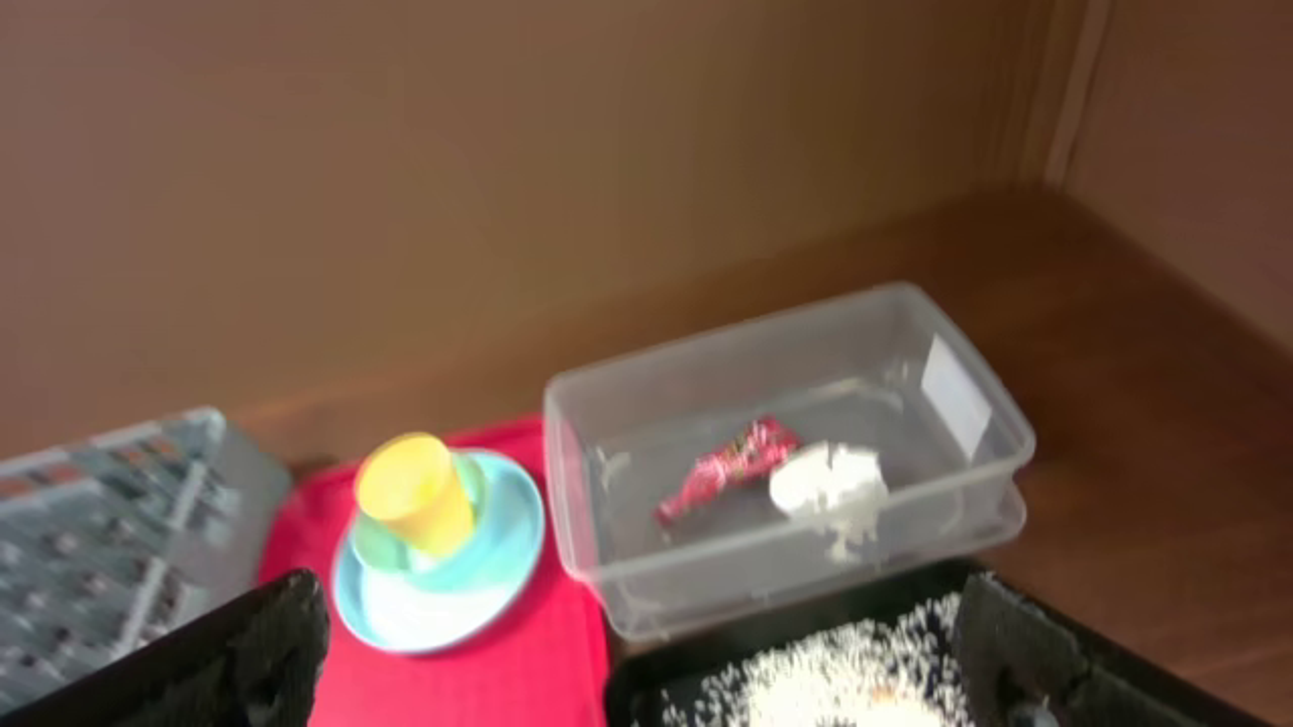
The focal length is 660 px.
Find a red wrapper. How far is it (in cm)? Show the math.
Location: (764, 445)
Opposite edges: (657, 518), (787, 429)
Size in the image = √((787 - 657)² + (518 - 429)²) = 158 px
Actual size ≈ 13.3 cm
Distance from the camera = focal length · actual size / size in the image = 660 · 13.3 / 158 = 55.6 cm
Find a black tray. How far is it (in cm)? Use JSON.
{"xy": [671, 669], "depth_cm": 44.8}
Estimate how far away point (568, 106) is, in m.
0.598
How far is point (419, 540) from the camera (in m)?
0.512
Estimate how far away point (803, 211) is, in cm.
72.2
